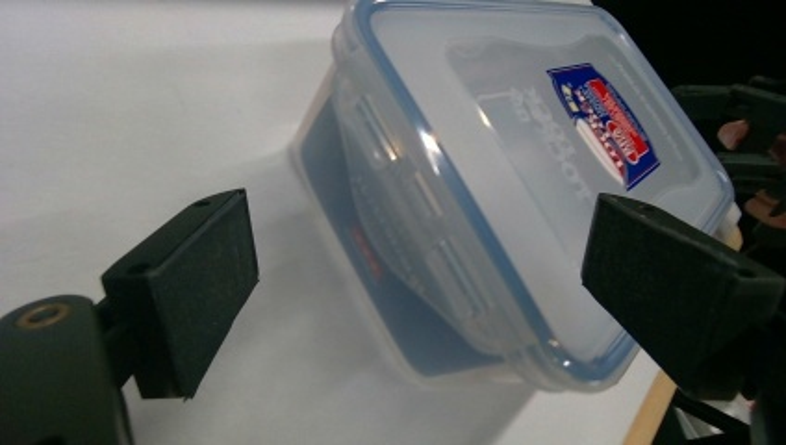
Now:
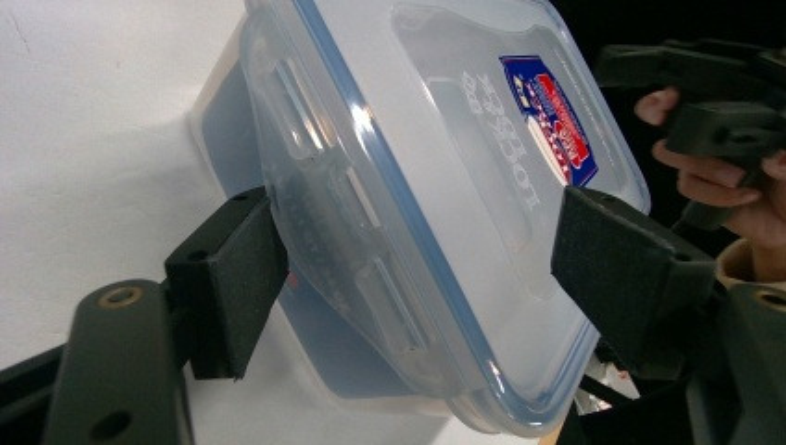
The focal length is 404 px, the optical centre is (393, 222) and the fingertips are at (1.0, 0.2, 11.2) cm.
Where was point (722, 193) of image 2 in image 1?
out of view
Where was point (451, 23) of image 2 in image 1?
[500, 47]
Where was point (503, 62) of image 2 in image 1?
[551, 74]
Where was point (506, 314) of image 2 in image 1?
[561, 291]
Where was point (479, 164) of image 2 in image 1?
[527, 163]
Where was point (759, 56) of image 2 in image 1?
out of view
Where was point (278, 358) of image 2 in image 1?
[369, 344]
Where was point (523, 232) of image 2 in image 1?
[573, 219]
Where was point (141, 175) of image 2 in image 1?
[259, 193]
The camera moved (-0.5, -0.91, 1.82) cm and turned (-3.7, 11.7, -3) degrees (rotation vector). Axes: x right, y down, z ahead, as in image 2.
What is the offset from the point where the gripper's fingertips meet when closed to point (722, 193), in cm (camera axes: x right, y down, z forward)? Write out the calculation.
In image 1: out of view, so can't triangulate
Depth ≈ 24.9 cm
Right of the camera ≈ 20.5 cm
Down from the camera ≈ -1.8 cm
Offset = (right, down, depth) - fingertips = (20.5, -1.8, 24.9) - (1.0, 0.2, 11.2) = (19.5, -2.0, 13.7) cm
Would the fingertips close on that exact spot? no
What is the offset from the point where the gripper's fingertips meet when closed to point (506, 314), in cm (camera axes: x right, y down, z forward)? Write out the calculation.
In image 1: (561, 291)
Lens distortion: small
Without the rotation = (561, 291) rotated by (3.7, -11.7, 3) degrees = (467, 267)
Shift in y = 267 - 314 = -47 px
Pixels from centre = 267 - 222 = 45 px
Depth = (focal length * move down - pixels from centre * move ahead) / shift = (404 * (-0.91) - 45 * 1.82) / (-47) = (-367.64 - 81.9) / (-47) = -449.54 / (-47) = 9.6 cm
Right of the camera = (x - centre x) * depth / focal length = (506 - 393) * 9.6 / 404 = 2.7 cm
Down from the camera = (y - centre y) * depth / focal length = (314 - 222) * 9.6 / 404 = 2.2 cm
Offset = (right, down, depth) - fingertips = (2.7, 2.2, 9.6) - (1.0, 0.2, 11.2) = (1.7, 2.0, -1.6) cm
Would the fingertips close on that exact spot? maybe
